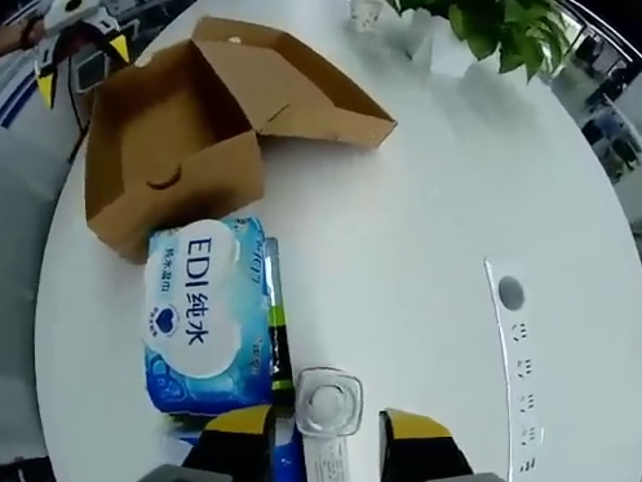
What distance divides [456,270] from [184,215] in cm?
26.6

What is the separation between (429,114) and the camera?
35.9 cm

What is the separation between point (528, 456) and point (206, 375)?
350mm

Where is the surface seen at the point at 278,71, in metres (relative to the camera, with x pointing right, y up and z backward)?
(-0.056, 0.228, -0.310)

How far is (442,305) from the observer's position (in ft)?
0.780

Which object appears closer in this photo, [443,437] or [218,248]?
[443,437]

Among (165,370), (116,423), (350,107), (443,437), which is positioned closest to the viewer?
(443,437)

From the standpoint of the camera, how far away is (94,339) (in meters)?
0.198

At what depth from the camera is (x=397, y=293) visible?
0.239m

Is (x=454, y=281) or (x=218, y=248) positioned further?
(x=454, y=281)

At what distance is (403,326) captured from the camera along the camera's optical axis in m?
0.227

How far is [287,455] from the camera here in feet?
0.450

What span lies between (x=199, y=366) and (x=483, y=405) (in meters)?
0.256

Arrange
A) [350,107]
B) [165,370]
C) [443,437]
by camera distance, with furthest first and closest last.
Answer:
[350,107] > [165,370] > [443,437]

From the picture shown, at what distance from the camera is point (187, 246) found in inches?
6.99

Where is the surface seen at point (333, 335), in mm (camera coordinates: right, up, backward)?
(11, -79, -220)

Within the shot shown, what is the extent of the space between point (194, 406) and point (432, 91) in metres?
0.524

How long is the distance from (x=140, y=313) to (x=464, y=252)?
0.336 meters

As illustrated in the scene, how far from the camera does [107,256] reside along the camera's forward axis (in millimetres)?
236

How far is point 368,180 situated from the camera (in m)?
0.291

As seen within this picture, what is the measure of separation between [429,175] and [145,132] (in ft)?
1.260

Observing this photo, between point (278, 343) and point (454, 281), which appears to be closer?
point (278, 343)

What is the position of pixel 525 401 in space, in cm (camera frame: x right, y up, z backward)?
(22.6, -16.4, -19.7)
